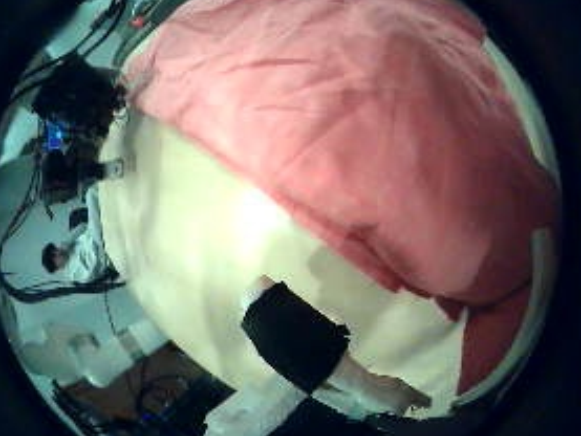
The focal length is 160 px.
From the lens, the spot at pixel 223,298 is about fifteen centimetres away.
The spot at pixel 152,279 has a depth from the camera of twenty-one centimetres.
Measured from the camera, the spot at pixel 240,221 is twelve centimetres away.
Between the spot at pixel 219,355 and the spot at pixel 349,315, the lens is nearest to the spot at pixel 349,315.
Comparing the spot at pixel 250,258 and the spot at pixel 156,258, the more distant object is the spot at pixel 156,258.
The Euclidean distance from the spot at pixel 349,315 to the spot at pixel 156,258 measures twenty-six centimetres.
